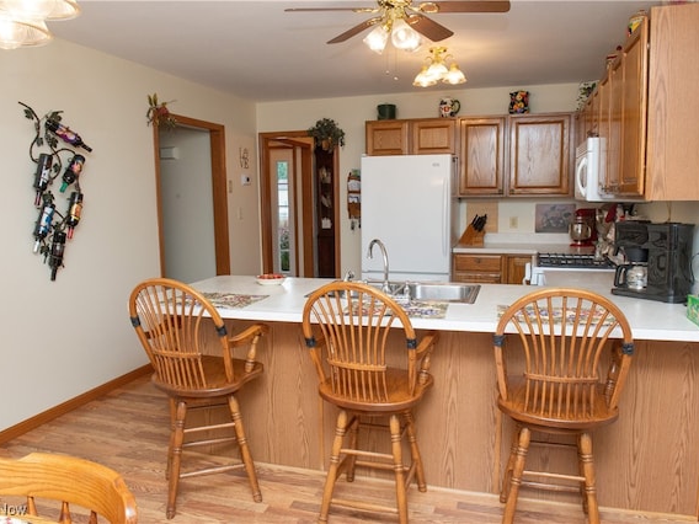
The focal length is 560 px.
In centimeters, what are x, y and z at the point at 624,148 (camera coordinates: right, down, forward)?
(120, -50, 241)

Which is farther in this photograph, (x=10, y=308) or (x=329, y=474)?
(x=10, y=308)

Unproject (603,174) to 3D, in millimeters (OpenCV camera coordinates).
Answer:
(1320, -457, 2877)

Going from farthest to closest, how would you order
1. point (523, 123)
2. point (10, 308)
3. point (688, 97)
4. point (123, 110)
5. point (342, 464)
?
1. point (523, 123)
2. point (123, 110)
3. point (10, 308)
4. point (342, 464)
5. point (688, 97)

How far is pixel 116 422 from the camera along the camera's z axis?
330cm

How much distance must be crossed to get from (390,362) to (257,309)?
0.63m

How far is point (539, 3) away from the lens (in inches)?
110

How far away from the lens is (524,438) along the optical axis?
6.43ft

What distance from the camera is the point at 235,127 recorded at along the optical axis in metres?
5.33

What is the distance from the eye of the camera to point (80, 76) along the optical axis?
3.53 metres

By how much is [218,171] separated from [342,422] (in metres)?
3.57

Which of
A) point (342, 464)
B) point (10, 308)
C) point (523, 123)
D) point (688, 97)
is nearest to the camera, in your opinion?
point (688, 97)

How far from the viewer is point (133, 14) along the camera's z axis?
2.94 metres

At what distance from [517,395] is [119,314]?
2.93 m

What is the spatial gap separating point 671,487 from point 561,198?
10.3 ft

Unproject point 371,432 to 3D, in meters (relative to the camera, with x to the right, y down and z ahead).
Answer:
(0.10, 0.78, 2.54)

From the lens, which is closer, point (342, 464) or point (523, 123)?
point (342, 464)

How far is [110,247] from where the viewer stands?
3.81 meters

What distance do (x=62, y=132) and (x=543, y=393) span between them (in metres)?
3.05

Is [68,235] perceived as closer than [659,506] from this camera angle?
No

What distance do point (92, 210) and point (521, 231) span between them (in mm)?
3576

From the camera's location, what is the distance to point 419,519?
7.37 feet

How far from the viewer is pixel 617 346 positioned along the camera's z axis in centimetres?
201
